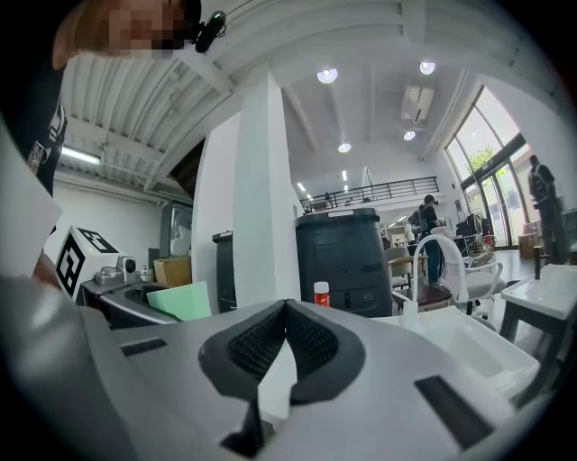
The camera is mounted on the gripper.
Question: What's the camera's distance to the white cap at 321,287? A rough figure will do.
Answer: 0.5 m

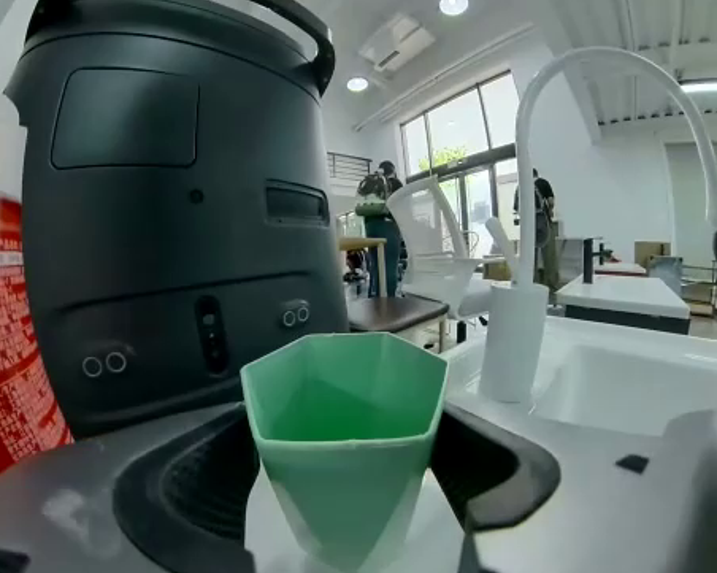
Question: What's the camera's distance to the spot at 270,162? A rough figure will do.
Answer: 0.3 m

